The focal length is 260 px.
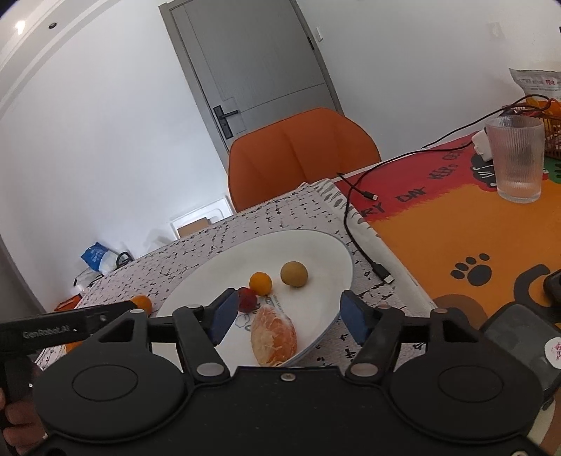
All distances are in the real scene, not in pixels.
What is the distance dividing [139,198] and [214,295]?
173.6cm

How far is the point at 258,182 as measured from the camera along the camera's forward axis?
755mm

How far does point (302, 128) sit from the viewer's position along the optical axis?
80.5 centimetres

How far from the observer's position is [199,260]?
419 millimetres

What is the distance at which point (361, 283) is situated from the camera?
232 mm

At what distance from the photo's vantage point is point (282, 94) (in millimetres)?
1541

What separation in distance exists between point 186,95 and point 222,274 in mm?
1607

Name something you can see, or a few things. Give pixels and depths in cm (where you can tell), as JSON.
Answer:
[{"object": "brown round fruit", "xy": [293, 274], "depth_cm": 25.0}, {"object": "white plate", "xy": [217, 270], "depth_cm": 30.2}, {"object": "glass", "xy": [517, 157]}, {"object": "small red fruit", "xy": [247, 299], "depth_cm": 24.4}]

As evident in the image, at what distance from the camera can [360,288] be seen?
0.226 m

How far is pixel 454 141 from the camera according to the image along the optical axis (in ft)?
1.649

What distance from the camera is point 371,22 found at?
76.3 cm

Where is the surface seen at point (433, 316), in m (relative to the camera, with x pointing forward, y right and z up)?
(0.080, 0.052, -0.030)

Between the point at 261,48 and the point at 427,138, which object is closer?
the point at 427,138

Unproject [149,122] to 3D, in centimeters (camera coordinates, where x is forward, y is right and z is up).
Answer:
(148.6, -93.8, 74.1)

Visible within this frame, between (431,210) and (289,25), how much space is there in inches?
67.59

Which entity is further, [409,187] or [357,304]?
[409,187]

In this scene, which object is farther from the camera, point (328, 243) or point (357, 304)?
point (328, 243)

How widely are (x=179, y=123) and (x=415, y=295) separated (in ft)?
5.738
